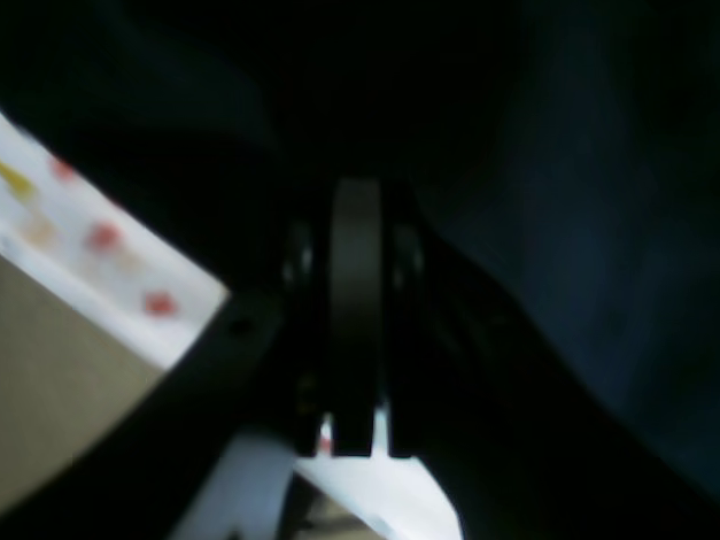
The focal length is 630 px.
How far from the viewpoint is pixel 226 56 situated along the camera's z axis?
6.62 inches

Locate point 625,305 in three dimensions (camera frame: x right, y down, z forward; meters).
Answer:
(0.066, 0.009, 0.155)

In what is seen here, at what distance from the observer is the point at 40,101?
18.6cm

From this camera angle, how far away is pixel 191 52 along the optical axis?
170 mm

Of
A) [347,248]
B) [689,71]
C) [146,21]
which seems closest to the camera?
[347,248]

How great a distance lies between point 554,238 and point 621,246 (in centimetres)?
1.6

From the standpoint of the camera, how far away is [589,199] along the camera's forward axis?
0.151 meters

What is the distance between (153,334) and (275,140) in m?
0.070

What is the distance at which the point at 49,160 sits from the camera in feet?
0.621

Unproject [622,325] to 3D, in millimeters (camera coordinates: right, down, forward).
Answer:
(66, 14, 156)

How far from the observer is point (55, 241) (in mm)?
191

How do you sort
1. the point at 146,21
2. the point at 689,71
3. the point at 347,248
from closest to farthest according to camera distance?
the point at 347,248 < the point at 689,71 < the point at 146,21

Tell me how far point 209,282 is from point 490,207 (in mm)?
84

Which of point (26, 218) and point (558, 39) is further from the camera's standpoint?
point (26, 218)

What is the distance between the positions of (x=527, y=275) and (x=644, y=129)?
43mm

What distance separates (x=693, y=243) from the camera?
0.148 metres

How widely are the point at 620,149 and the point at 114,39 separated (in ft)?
0.447

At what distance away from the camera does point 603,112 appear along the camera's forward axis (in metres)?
0.146

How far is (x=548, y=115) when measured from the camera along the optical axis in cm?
15.0

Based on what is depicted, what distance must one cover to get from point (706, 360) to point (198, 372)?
130mm

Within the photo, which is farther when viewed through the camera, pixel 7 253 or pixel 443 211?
pixel 7 253

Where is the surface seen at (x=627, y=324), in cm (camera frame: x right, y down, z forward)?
(6.7, 1.4, 15.6)
